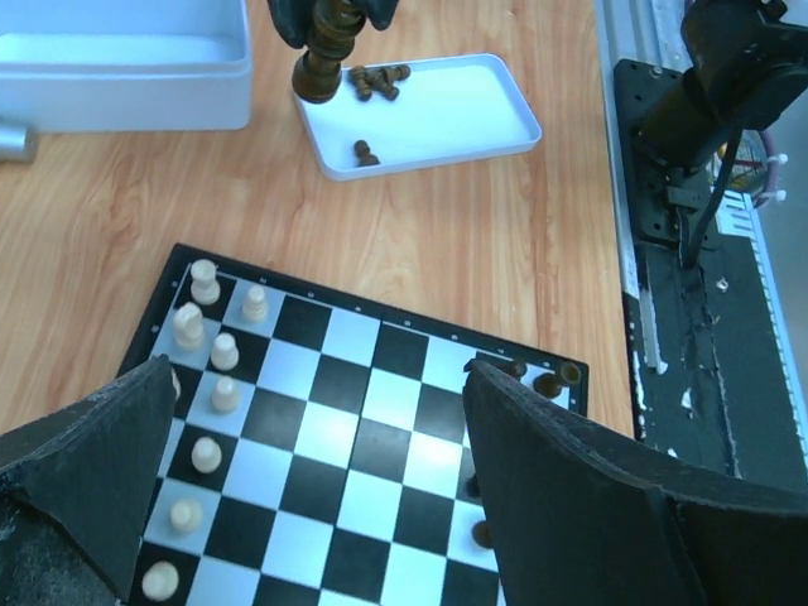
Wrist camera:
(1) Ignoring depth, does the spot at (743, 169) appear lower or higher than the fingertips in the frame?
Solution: higher
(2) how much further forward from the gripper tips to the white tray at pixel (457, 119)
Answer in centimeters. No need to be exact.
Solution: around 33cm
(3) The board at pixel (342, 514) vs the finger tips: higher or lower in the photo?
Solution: lower
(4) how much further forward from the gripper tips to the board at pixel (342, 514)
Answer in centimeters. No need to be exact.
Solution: around 2cm
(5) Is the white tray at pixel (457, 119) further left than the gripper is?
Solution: no
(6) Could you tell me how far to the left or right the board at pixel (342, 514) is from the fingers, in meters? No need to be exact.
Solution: right by 0.01m
